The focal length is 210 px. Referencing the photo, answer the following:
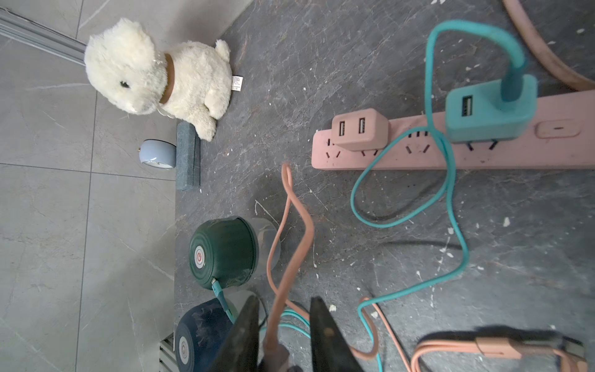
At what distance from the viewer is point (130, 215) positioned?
0.576 metres

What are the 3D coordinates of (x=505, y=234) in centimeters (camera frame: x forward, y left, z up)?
(17.0, -17.9, -3.7)

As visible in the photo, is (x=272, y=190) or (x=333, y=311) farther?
(x=272, y=190)

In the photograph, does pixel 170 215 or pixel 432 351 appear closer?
pixel 432 351

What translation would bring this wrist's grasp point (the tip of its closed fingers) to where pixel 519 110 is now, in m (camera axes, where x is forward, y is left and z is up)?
(0.023, -0.132, 0.091)

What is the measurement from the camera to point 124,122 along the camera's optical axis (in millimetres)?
595

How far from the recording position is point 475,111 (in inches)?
5.14

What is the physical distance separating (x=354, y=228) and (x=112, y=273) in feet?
2.030

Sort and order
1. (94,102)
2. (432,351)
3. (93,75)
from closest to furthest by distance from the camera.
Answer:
(432,351)
(93,75)
(94,102)

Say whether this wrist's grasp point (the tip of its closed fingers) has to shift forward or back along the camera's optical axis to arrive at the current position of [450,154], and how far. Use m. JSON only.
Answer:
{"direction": "forward", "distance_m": 0.072}

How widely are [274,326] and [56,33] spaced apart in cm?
78.9

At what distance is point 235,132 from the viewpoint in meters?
0.420

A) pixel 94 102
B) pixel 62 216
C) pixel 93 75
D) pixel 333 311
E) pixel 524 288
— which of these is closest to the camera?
pixel 524 288

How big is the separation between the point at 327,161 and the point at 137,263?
60.4 centimetres

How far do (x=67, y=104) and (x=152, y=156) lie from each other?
0.245m

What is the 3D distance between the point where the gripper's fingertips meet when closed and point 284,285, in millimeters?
10

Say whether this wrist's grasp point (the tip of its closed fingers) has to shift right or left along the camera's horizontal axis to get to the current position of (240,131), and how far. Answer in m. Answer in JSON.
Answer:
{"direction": "left", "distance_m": 0.092}

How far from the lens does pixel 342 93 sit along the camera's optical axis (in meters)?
0.273

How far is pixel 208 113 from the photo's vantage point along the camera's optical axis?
444mm

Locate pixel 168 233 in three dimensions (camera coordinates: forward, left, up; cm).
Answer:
(64.1, 36.3, -13.6)

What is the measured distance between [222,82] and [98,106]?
0.409 metres

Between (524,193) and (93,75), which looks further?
(93,75)

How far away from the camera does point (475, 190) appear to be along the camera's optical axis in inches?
7.21

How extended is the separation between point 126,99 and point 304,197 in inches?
12.60

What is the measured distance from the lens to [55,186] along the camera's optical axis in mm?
479

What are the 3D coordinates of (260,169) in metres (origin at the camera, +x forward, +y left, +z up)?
(0.365, 0.045, 0.027)

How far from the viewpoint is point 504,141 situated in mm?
152
